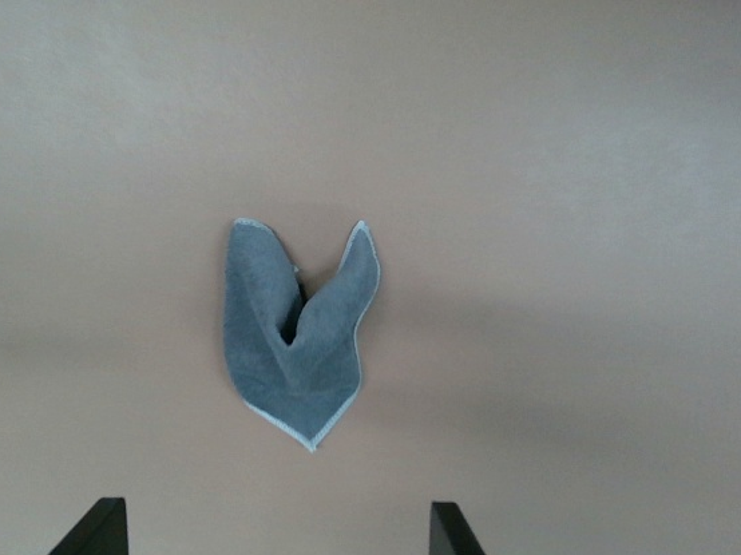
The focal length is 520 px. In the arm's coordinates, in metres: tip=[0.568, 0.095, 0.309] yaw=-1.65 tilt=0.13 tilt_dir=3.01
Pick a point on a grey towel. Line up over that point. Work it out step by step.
Grey towel: pixel (292, 351)
Going straight down, the gripper lands at: (302, 323)
Gap right in the image ≈ -0.008 m
Gap up in the image ≈ -0.016 m
Image right, in the arm's axes = (cos(yaw), sin(yaw)) = (cos(-1.65), sin(-1.65)) = (-0.079, -0.997)
Image up, in the arm's axes = (-sin(yaw), cos(yaw)) = (0.997, -0.079)
Move = gap right × image right + gap up × image up = -0.008 × (-0.079, -0.997) + (-0.016) × (0.997, -0.079) = (-0.015, 0.009) m
New position = tip + move = (0.568, 0.095) + (-0.015, 0.009) = (0.553, 0.104) m
Length of the move = √((-0.015)² + 0.009²) = 0.017 m
Already lined up (within 0.02 m)? 0.017 < 0.02, so yes
